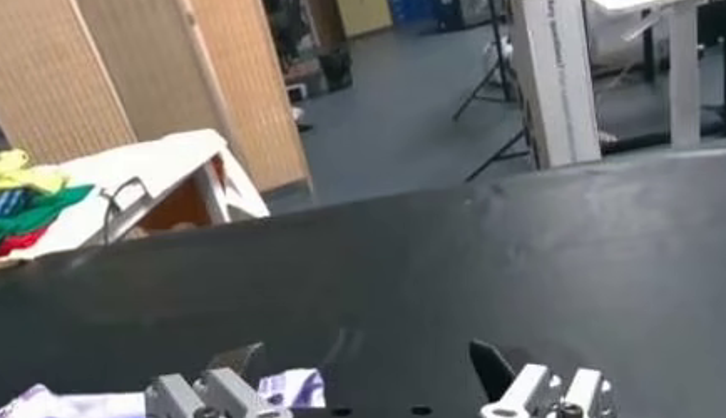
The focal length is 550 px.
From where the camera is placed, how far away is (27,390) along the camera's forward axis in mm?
497

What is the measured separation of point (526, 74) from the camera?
1.488 meters

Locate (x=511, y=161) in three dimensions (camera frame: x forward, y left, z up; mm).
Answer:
(2591, -685, 220)

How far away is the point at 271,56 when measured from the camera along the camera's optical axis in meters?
2.696

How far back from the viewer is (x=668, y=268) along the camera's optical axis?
0.405 m

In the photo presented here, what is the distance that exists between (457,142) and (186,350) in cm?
271.0

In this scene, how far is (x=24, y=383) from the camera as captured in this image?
508mm

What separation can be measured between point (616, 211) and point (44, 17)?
95.43 inches

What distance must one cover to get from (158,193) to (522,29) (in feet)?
2.960

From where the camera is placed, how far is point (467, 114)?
3.456 meters

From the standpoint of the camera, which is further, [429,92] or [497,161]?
[429,92]

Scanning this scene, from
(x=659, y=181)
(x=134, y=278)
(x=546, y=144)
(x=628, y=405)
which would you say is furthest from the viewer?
(x=546, y=144)

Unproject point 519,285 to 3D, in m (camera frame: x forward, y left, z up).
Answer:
(0.436, -0.123, -0.060)

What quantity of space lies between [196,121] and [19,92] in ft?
2.410

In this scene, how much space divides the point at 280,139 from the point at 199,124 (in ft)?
1.792

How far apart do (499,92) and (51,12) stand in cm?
260.7

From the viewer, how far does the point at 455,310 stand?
0.430 meters

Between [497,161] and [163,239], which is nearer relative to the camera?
[163,239]

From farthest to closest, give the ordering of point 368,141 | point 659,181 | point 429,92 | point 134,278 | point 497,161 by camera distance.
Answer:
point 429,92
point 368,141
point 497,161
point 134,278
point 659,181

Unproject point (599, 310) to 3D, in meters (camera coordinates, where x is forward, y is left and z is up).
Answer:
(0.387, -0.165, -0.071)

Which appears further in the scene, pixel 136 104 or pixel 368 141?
pixel 368 141

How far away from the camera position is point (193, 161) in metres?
1.211

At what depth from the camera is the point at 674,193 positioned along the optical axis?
488mm
